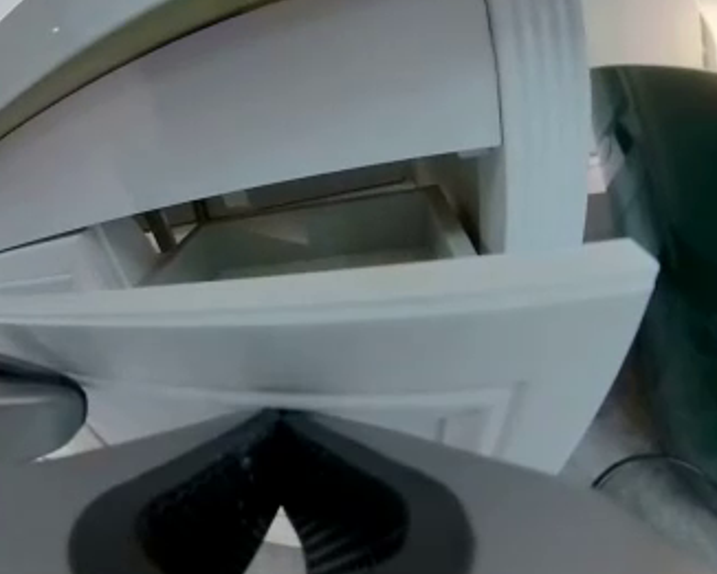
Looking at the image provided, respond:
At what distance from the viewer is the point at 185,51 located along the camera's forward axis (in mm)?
129

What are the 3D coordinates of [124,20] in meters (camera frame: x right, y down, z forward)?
(-0.096, -0.113, 0.092)

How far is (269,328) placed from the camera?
95mm

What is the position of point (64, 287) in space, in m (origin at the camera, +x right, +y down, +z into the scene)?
(-0.248, 0.006, 0.218)

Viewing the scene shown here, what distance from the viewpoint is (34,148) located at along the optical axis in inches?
6.01

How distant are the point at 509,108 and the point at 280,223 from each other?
228 mm

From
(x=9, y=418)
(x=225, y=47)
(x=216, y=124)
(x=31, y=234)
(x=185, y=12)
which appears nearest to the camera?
(x=9, y=418)

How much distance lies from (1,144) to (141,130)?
0.143 metres

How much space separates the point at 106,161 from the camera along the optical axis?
0.161 meters

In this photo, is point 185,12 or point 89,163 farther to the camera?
point 89,163

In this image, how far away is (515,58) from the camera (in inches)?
5.00

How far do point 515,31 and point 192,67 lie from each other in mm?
157

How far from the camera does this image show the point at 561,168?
154 millimetres

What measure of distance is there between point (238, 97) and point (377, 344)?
0.451 feet

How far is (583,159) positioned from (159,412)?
0.230m

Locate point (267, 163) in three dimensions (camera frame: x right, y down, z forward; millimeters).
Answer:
(-47, -65, 163)

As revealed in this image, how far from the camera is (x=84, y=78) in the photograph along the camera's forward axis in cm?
12.6

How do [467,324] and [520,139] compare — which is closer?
[467,324]

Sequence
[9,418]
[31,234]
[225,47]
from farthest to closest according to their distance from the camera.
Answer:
[31,234] > [225,47] > [9,418]

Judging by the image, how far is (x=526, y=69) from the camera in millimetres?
129

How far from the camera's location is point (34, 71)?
0.098 m

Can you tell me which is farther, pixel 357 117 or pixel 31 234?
pixel 31 234

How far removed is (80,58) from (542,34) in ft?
0.719
